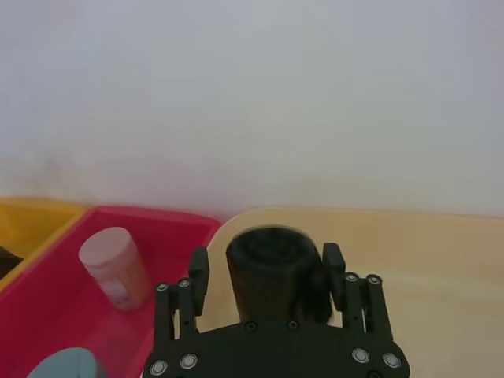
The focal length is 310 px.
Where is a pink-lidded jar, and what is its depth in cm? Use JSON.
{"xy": [109, 255], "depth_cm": 29.0}
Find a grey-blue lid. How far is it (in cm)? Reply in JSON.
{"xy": [72, 362], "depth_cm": 20.7}
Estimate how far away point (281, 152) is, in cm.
29.6
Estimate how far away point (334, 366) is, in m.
0.096
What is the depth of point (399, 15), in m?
0.206
